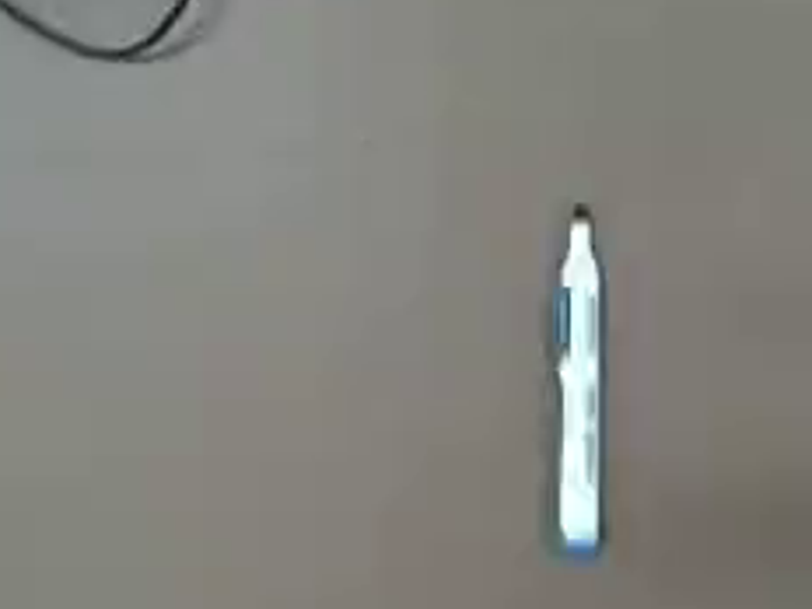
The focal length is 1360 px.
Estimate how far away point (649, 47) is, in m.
0.52
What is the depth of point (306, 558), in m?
0.55
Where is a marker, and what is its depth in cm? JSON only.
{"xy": [572, 400], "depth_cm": 53.8}
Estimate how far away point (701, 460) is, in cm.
54.1
